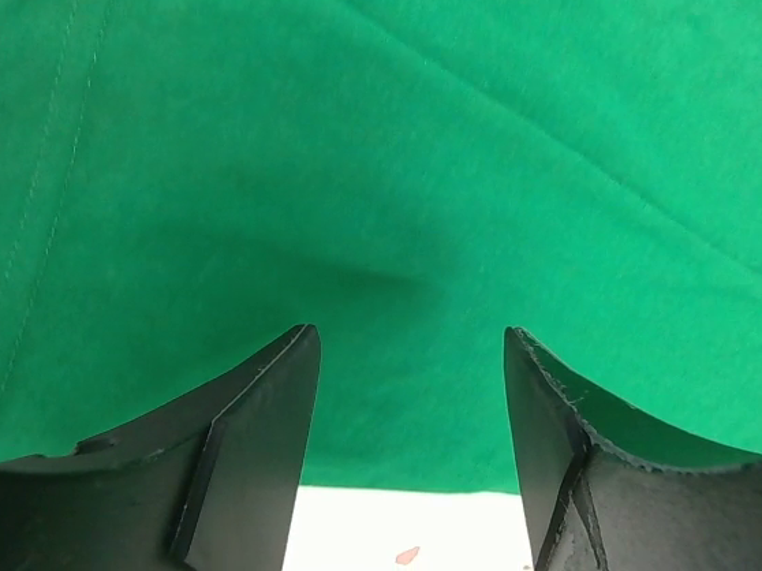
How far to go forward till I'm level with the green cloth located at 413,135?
48 millimetres

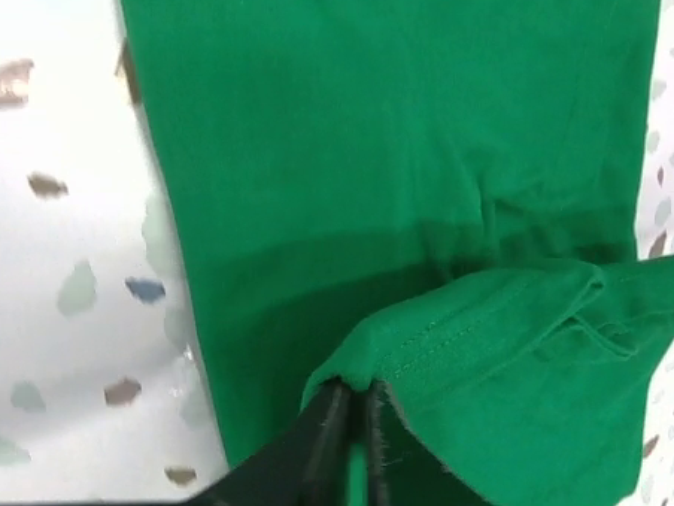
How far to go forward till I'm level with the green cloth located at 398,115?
92 millimetres

